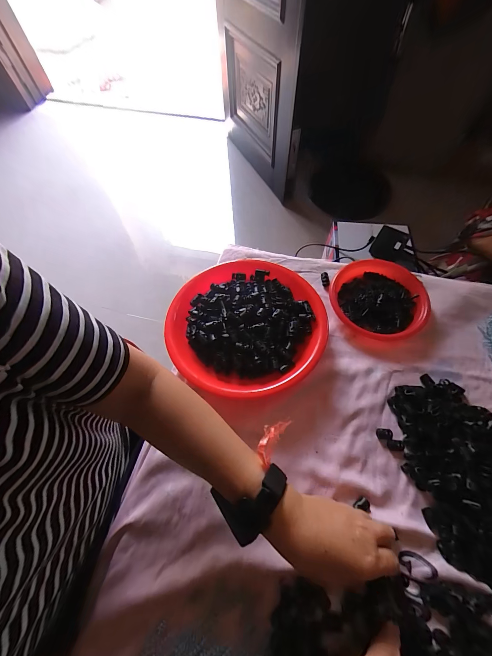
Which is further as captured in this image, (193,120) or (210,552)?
(193,120)

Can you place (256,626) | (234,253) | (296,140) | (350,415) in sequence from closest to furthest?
(256,626) → (350,415) → (234,253) → (296,140)

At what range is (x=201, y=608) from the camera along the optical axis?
0.987 feet

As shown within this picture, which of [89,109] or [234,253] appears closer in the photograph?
[234,253]

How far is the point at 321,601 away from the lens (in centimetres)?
29.9

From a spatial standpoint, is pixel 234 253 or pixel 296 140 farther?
pixel 296 140

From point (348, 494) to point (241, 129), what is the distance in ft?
5.457

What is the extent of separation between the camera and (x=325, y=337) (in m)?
0.425

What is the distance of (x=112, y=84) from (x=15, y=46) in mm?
666

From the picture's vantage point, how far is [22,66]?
4.940 feet

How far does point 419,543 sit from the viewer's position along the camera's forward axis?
1.058ft

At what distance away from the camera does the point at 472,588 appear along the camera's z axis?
29.8 centimetres

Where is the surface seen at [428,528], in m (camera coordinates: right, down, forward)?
(0.224, 0.247, 0.327)

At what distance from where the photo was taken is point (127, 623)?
11.70 inches

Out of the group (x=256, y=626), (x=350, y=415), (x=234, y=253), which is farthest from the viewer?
(x=234, y=253)

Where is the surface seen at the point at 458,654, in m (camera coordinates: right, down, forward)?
(0.218, 0.335, 0.273)

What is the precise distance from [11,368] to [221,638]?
13.93 inches

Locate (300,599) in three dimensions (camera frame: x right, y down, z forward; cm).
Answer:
(6.2, 30.9, 30.2)

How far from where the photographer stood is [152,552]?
1.078ft

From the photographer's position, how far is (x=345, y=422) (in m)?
0.390

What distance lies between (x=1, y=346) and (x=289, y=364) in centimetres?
32.5

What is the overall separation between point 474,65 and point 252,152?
94.2 cm
